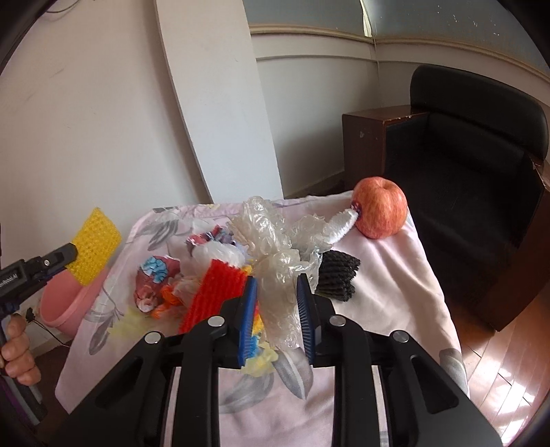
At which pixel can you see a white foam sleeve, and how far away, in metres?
[342, 224], 0.259 metres

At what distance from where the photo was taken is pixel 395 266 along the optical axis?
22.4 cm

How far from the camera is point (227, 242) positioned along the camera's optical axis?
11.13 inches

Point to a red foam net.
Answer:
(217, 289)

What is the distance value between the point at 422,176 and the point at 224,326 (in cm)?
82.9

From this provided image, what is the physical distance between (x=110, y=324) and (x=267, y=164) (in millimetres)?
689

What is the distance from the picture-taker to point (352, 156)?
72.9 cm

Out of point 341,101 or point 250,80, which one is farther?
point 341,101

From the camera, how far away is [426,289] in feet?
0.596

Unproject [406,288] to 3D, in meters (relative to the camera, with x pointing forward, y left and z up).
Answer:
(0.199, -0.147, -0.069)

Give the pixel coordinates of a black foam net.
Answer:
(339, 272)

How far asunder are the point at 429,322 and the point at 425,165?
0.795m

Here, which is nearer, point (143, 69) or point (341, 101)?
point (143, 69)

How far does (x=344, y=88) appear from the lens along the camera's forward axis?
3.317 feet

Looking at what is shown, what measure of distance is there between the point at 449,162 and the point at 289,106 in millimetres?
815

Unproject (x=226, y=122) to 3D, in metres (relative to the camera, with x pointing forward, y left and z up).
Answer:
(0.601, 0.161, 0.329)

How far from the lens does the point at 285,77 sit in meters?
0.825

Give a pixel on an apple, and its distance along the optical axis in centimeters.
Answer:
(380, 208), 23.5 centimeters

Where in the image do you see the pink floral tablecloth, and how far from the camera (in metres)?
[395, 292], 0.202 metres

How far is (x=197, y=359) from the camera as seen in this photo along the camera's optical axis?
5.7cm

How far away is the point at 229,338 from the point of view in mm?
72

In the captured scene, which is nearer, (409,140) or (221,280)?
(221,280)

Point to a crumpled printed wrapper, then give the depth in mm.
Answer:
(155, 279), 245 mm
